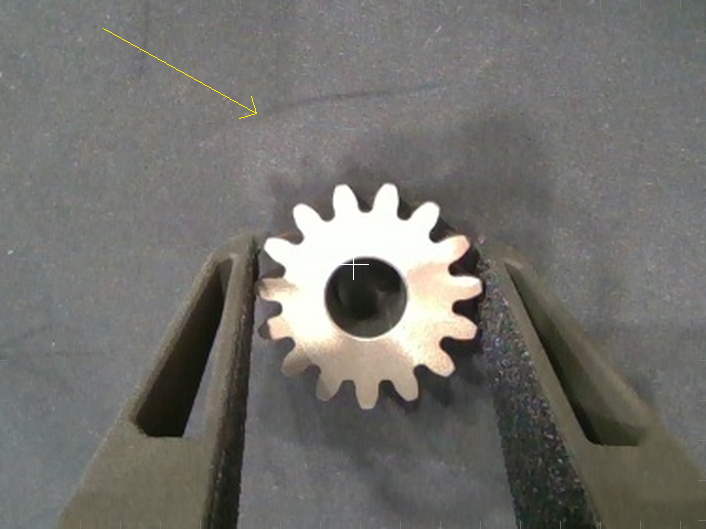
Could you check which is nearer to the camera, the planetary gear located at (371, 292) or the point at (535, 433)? The point at (535, 433).
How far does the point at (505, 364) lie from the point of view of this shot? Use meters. 0.106 meters.
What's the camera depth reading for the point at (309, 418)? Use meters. 0.140 meters.
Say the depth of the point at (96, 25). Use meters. 0.127 meters.
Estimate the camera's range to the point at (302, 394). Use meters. 0.139 meters.
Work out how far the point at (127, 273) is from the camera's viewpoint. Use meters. 0.135 meters.
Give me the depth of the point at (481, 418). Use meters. 0.141 meters.
